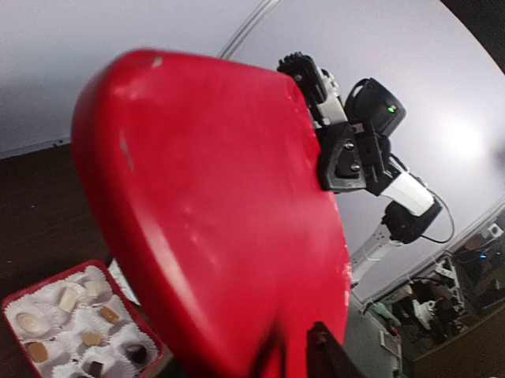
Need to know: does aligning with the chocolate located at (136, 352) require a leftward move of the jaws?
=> yes
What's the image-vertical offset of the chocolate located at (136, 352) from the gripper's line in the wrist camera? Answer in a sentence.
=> Moving 0.270 meters down aligns it.
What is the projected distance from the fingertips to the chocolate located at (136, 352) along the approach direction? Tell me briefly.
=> Close to 0.140 meters.
